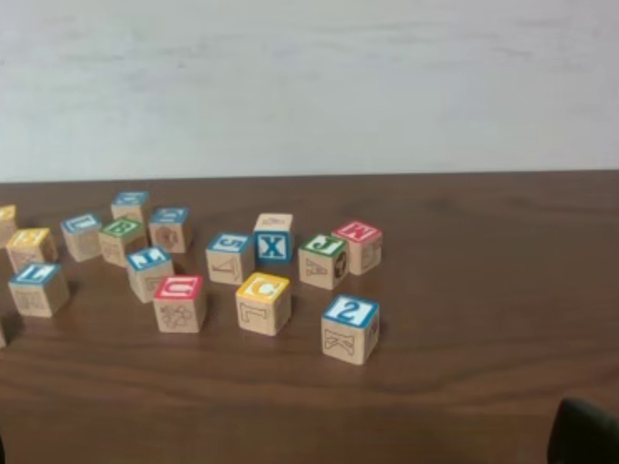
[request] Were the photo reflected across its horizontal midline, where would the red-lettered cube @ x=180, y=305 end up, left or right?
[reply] left
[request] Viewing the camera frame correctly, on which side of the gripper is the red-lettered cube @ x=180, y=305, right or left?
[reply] left
